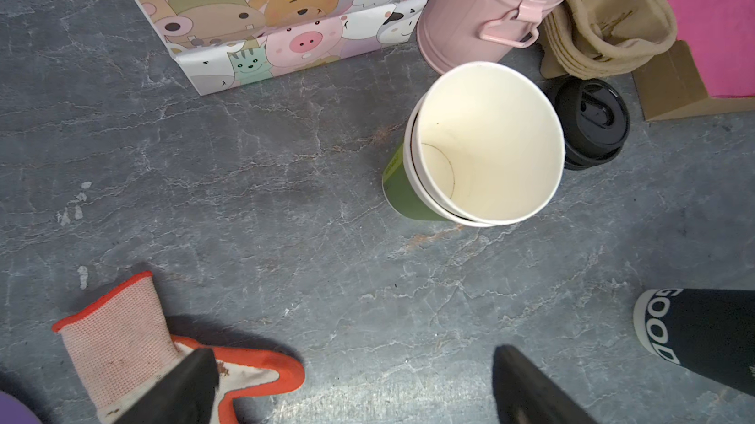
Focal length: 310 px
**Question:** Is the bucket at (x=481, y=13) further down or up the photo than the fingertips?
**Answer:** In the photo, the bucket at (x=481, y=13) appears further up.

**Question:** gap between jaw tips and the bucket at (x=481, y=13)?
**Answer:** I estimate 25.2 cm.

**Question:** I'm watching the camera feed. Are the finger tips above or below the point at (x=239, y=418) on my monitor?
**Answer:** In the shot, the finger tips are above the point at (x=239, y=418).

